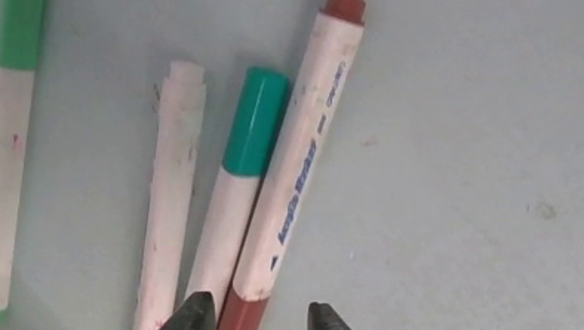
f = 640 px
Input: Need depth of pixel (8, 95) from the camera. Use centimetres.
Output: About 19.6 cm.
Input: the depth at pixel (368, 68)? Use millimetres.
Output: About 183 mm.
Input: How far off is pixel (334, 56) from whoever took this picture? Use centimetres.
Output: About 17.5 cm.
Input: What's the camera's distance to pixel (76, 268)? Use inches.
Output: About 8.5 in.
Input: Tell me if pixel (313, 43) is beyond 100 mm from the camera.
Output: Yes.
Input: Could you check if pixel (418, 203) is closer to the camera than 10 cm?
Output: No.
